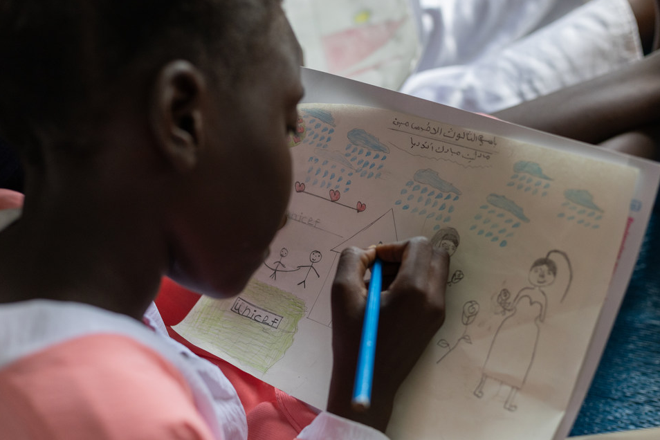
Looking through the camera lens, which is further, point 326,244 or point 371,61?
point 371,61

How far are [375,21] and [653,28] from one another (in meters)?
0.42

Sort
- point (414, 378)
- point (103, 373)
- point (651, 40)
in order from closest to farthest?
point (103, 373) → point (414, 378) → point (651, 40)

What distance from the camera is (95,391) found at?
0.28m

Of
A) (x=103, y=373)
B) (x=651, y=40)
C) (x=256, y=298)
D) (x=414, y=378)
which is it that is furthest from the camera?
(x=651, y=40)

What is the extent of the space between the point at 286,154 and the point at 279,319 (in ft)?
0.73

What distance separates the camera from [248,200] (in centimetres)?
34

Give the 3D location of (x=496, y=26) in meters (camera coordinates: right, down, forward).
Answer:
(0.29, -0.33, 0.93)

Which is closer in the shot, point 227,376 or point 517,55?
point 227,376

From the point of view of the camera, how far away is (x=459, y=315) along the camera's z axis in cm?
44

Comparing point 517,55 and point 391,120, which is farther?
point 517,55

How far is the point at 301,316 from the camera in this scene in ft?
1.68

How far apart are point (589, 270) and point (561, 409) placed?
104 millimetres

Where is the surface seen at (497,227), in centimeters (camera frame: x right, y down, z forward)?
(14, 1, 45)

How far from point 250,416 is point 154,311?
13 cm

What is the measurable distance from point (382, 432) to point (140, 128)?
292mm

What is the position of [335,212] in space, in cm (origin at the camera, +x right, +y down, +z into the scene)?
(1, -1, 52)

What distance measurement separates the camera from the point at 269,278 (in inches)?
21.1

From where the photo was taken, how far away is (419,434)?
44cm

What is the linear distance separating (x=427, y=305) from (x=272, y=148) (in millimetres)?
183

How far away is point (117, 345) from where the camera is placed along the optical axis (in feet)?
0.98

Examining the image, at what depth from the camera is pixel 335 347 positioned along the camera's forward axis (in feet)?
1.50

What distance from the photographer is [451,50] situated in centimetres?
93
